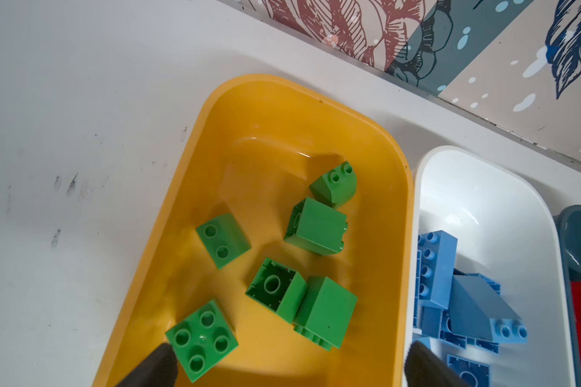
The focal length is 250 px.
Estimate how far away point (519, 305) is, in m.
0.24
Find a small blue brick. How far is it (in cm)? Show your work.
Location: (436, 244)
Edges: (431, 306), (438, 230)
Size in the image = sqrt((438 - 431)**2 + (306 - 230)**2) = 76 px
Physical size ~ 6.5 cm
Depth = focal length * physical size / size in the image = 250 * 6.5 / 76 = 21.4 cm
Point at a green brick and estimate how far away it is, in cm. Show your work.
Location: (202, 340)
Edges: (186, 317), (218, 362)
Size in the image = sqrt((218 - 186)**2 + (362 - 317)**2) = 55 px
Physical size ~ 3.2 cm
Depth = focal length * physical size / size in the image = 250 * 3.2 / 55 = 14.5 cm
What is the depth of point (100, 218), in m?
0.19
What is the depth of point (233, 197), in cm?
21.7
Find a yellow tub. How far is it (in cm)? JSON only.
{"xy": [272, 134], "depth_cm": 22.7}
